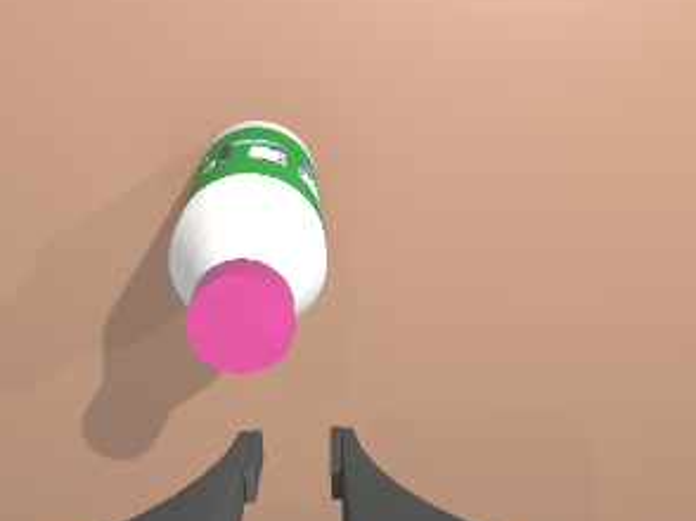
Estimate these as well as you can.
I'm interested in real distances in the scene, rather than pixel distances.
The segment joining the spot at pixel (616, 285) and the spot at pixel (519, 462) has a length of 11.2 cm.
A straight line from the spot at pixel (36, 413) to the spot at pixel (325, 124) would be 20.8 cm long.
The picture puts the bottle near (247, 245) at a depth of 23.8 cm.
In this image, the depth of the spot at pixel (616, 285) is roughly 40.7 cm.
From the lens, the spot at pixel (507, 181) is about 38.4 cm away.
The spot at pixel (325, 124) has a depth from the camera of 36.8 cm.
